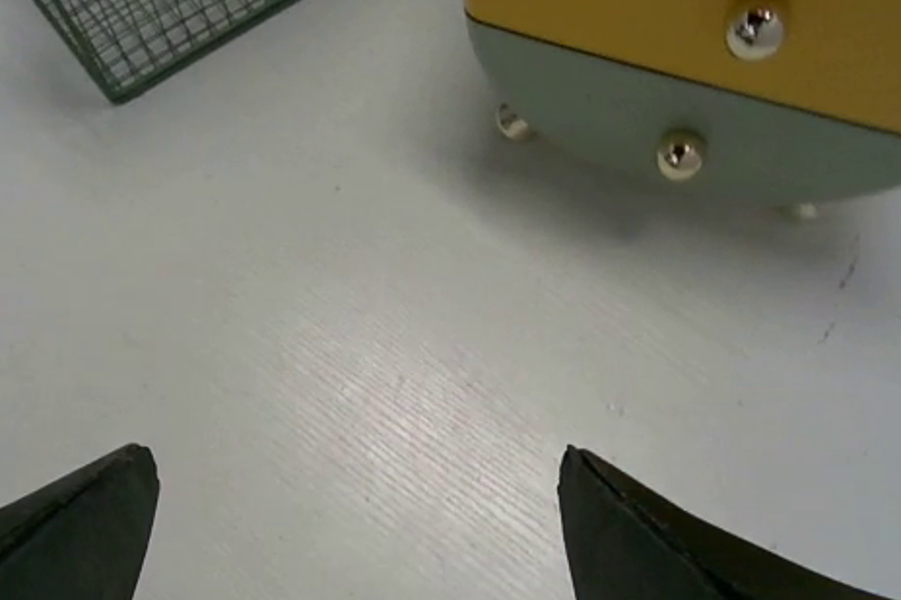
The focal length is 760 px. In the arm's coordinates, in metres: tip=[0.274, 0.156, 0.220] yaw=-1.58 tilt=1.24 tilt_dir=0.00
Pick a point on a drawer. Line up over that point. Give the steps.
Drawer: pixel (896, 45)
Going straight down, the gripper lands at: (383, 576)
Error right in the picture ≈ 0.170 m
Error up in the picture ≈ 0.154 m
Picture right, in the arm's axes = (cos(yaw), sin(yaw)) = (cos(-1.58), sin(-1.58)) = (-0.009, -1.000)
Picture up, in the arm's axes = (-sin(yaw), cos(yaw)) = (1.000, -0.009)
Move = error right * picture right + error up * picture up = 0.170 * (-0.009, -1.000) + 0.154 * (1.000, -0.009) = (0.152, -0.171) m
Goal = tip + move = (0.274, 0.156) + (0.152, -0.171) = (0.426, -0.015) m
Distance to move = sqrt(0.152^2 + (-0.171)^2) = 0.229 m
Lined up to begin with (within 0.02 m)? 0.229 >= 0.02, so no
